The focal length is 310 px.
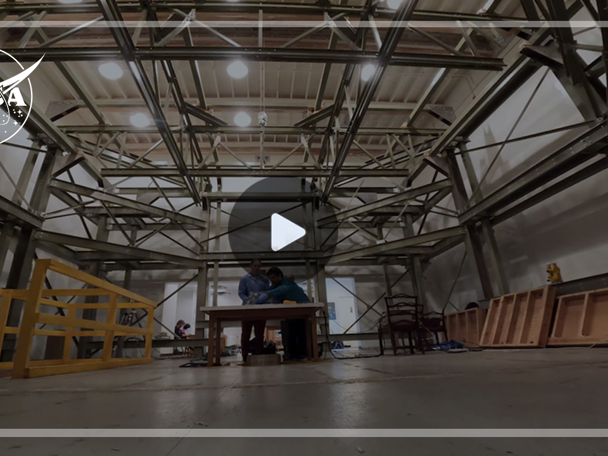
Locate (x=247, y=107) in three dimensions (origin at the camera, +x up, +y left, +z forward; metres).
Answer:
(3.96, 1.92, 10.13)

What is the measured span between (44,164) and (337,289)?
11018 millimetres

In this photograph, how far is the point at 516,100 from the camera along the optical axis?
8329 mm

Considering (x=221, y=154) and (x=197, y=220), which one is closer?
(x=197, y=220)

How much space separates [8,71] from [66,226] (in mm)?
4587

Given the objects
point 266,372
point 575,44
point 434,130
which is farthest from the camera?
point 434,130

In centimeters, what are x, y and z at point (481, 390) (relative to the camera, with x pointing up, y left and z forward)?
(-91, -98, 181)

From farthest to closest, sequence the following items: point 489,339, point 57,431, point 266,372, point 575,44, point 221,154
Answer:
point 221,154, point 489,339, point 575,44, point 266,372, point 57,431

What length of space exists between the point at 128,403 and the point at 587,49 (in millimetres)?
7262

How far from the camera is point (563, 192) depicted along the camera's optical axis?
7.05m

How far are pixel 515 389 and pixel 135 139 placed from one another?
1308 cm

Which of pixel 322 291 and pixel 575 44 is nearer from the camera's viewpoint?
pixel 575 44

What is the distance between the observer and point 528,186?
21.1 feet

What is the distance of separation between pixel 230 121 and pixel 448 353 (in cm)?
923

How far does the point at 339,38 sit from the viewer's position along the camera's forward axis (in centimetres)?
825

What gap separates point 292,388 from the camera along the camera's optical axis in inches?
82.9

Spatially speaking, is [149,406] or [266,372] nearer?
[149,406]

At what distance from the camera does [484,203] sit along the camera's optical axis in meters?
7.39

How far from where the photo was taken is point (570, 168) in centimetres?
592

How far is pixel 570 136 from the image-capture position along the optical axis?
6.71 metres

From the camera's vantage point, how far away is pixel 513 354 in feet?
14.3

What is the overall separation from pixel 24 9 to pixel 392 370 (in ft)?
29.4

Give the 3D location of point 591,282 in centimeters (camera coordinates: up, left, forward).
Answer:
(-90, -469, 547)
